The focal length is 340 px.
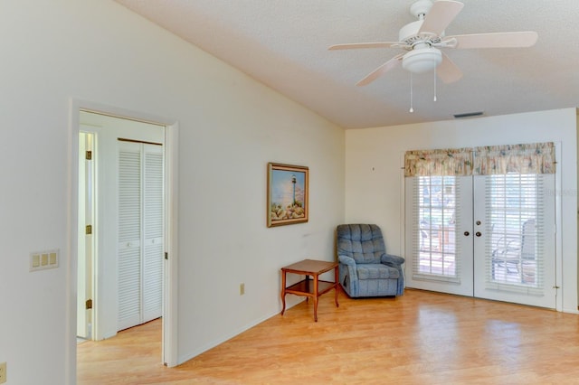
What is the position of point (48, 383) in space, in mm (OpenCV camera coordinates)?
(-1452, 1152, 2061)

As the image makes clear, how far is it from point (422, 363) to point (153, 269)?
114 inches

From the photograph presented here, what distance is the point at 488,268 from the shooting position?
4586 mm

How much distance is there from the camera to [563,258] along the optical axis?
4176mm

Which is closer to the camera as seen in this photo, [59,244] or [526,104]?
[59,244]

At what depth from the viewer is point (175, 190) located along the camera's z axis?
2.81m

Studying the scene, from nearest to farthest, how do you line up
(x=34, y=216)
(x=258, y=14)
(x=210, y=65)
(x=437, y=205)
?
(x=34, y=216), (x=258, y=14), (x=210, y=65), (x=437, y=205)

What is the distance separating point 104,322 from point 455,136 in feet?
16.0

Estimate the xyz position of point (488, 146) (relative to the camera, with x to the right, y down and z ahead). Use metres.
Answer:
(2.65, -0.61, 4.57)

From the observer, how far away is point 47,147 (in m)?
2.05

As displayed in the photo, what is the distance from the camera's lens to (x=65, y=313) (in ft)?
7.01

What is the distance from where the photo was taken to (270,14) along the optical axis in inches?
92.7

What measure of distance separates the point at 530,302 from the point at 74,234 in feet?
16.6

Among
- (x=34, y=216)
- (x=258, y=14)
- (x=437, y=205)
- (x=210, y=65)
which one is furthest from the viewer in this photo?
(x=437, y=205)

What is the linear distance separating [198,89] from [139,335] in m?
2.47

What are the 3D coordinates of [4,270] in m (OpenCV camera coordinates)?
(-1.57, 0.43, 1.88)

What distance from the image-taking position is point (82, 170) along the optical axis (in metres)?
3.21

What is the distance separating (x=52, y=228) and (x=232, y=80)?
2.06 meters

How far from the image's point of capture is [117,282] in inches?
136

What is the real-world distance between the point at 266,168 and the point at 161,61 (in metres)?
1.59

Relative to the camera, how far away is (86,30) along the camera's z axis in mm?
2234

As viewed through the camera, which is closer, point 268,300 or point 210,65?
point 210,65

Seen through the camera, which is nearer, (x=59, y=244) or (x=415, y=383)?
(x=59, y=244)
